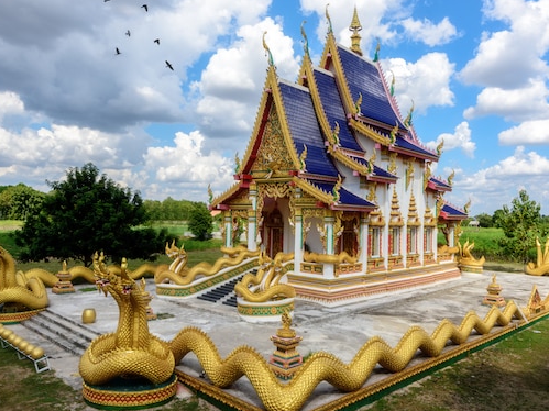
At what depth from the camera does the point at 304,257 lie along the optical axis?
15.6 meters

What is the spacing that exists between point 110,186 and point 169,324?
402 inches

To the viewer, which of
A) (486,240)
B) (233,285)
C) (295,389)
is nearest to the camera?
(295,389)

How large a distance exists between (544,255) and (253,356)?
22.0 m

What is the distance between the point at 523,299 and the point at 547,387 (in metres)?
8.64

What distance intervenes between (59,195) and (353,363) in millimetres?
15308

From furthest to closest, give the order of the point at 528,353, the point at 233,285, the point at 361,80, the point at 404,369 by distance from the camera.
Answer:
the point at 361,80
the point at 233,285
the point at 528,353
the point at 404,369

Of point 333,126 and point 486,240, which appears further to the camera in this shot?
point 486,240

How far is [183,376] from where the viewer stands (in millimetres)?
8061

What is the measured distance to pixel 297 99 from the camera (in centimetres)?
1684

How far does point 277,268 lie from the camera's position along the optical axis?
13.3m

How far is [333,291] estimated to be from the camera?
14.5 metres

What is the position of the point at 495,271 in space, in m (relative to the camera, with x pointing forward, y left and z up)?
(25.58, -12.49, -3.75)

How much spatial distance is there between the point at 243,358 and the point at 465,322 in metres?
6.11

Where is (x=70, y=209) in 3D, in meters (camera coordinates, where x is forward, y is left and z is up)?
(18.82, 8.40, -0.16)

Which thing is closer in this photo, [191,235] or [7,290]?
[7,290]

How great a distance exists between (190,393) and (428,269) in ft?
47.2

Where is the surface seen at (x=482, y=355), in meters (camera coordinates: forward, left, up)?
(10.26, -4.70, -3.39)

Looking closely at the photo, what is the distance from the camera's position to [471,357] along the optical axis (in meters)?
10.1

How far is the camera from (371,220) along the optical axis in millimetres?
16683

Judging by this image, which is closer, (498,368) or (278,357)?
(278,357)

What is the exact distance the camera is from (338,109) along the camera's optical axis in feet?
59.3

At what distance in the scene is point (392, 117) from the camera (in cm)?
1977
